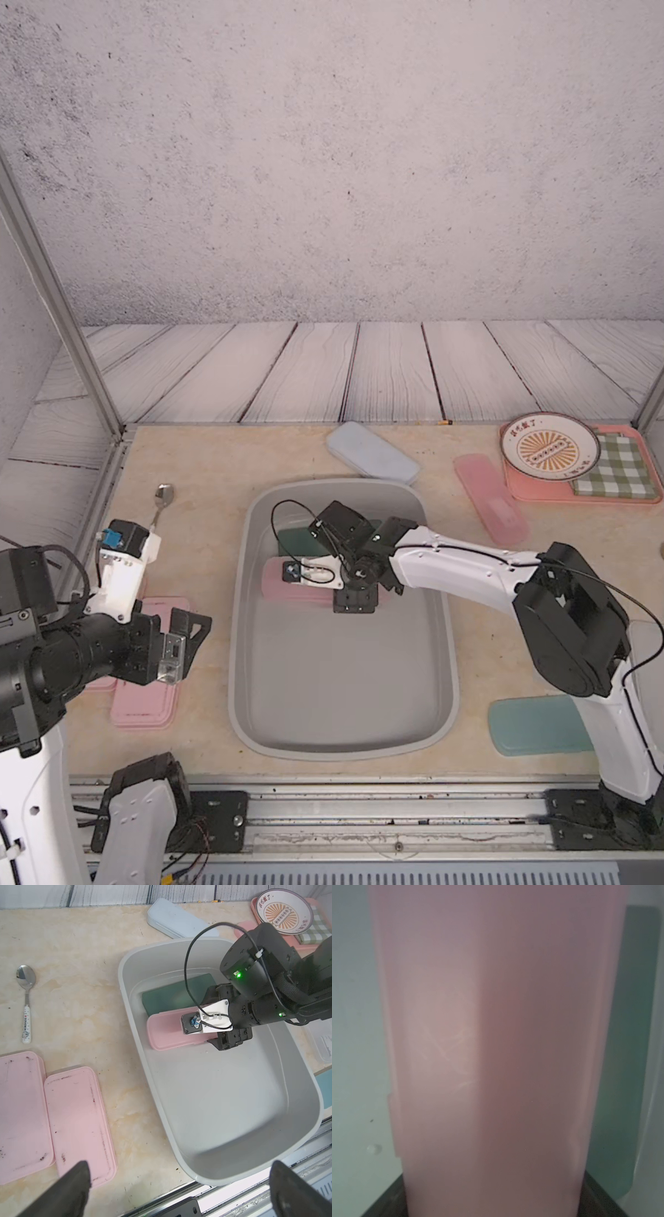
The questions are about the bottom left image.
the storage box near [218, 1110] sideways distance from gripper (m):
0.096 right
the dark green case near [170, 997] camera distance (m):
0.436
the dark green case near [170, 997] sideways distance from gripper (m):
0.008 left
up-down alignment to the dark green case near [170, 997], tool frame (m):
0.014 up
